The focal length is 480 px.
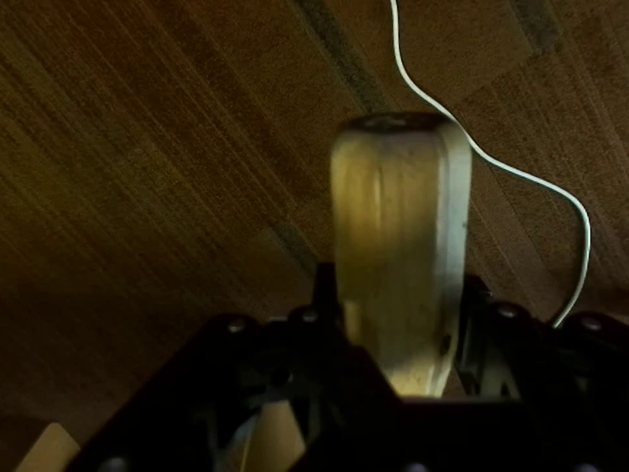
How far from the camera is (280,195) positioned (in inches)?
40.51

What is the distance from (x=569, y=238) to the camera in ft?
3.58

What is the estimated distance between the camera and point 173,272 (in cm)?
109.1

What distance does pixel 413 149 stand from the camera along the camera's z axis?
4.61 inches

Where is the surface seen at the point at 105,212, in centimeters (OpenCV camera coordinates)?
(-45.7, -5.2, 102.9)

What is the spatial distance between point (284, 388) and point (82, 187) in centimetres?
102.0

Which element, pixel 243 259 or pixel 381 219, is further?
pixel 243 259

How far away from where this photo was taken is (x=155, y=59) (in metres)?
0.91

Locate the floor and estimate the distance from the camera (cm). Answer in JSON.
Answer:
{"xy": [68, 164], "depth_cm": 98.6}

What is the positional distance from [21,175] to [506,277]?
1093 mm

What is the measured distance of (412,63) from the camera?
933mm

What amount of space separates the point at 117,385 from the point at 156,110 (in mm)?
718

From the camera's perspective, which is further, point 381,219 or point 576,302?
point 576,302

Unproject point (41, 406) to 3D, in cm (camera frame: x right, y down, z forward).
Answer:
(-72.0, 44.9, 123.7)

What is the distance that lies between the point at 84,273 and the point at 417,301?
110.7 cm

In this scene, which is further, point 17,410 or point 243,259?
point 17,410

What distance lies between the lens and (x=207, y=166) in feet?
3.27

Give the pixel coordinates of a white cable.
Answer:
(526, 175)

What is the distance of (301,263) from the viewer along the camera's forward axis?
1.09 m
